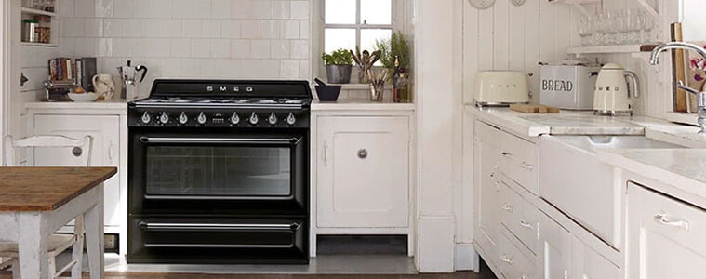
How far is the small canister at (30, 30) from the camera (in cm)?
469.1
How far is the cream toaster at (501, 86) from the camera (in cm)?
414.5
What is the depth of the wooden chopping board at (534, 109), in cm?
372.5
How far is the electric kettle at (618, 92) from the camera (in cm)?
345.3
